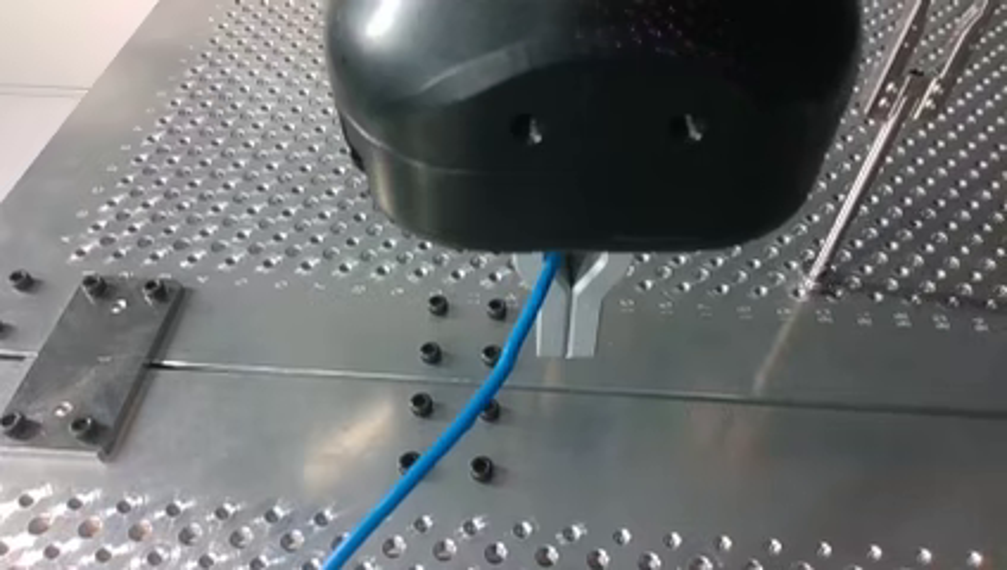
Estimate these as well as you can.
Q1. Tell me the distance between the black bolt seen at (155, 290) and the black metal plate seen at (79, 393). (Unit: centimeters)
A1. 6.0

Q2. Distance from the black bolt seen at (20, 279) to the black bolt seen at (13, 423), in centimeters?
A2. 9.9

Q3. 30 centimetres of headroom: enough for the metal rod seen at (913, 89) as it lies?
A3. yes

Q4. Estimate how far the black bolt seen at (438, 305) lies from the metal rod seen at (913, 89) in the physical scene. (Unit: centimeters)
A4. 23.1

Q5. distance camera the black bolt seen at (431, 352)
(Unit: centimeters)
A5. 34.6

